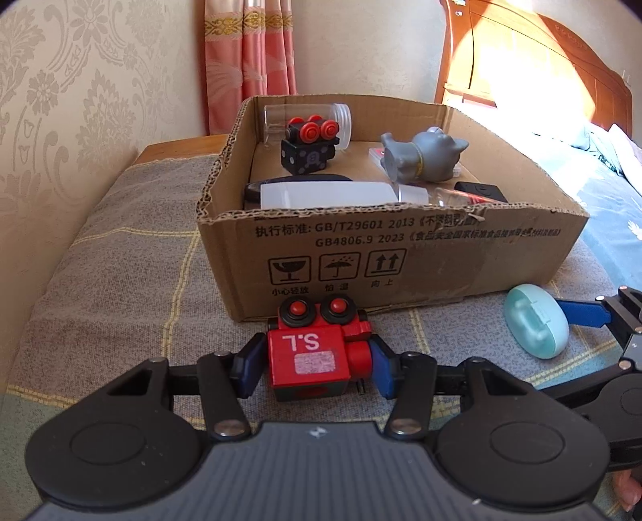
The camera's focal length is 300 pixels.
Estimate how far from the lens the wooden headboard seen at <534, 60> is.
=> 902 millimeters.
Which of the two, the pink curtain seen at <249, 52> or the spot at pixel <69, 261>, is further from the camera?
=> The pink curtain seen at <249, 52>.
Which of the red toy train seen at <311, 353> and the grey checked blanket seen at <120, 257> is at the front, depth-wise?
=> The red toy train.
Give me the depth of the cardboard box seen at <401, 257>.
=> 148 millimeters.
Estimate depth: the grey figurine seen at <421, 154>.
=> 231 millimeters.
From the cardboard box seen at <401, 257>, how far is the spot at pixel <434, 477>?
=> 116 millimeters.
